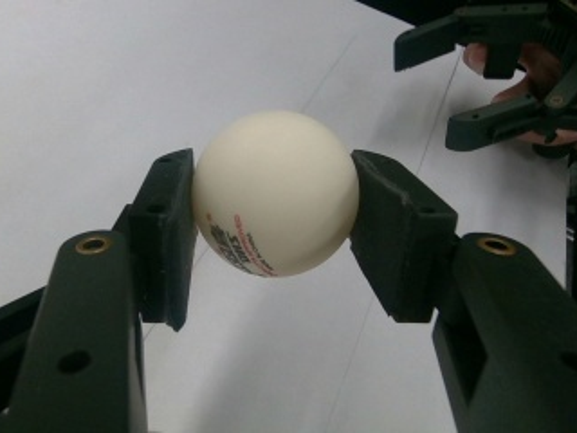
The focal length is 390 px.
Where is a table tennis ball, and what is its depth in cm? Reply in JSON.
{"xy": [274, 188], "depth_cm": 7.3}
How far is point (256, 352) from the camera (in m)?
0.188
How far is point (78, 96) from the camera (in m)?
0.257
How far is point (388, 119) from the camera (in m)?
0.303
